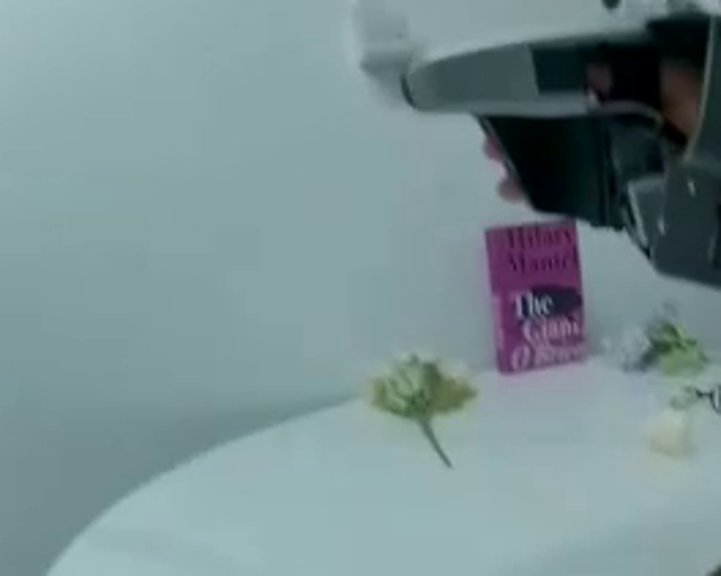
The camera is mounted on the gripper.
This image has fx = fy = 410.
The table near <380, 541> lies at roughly 32.3 centimeters from the camera.
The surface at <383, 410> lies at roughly 64.1 centimeters from the camera.
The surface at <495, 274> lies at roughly 71.2 centimeters from the camera.
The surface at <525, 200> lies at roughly 24.4 centimeters from the camera.
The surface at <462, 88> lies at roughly 19.3 centimeters from the camera.
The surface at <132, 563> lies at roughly 29.9 centimeters from the camera.
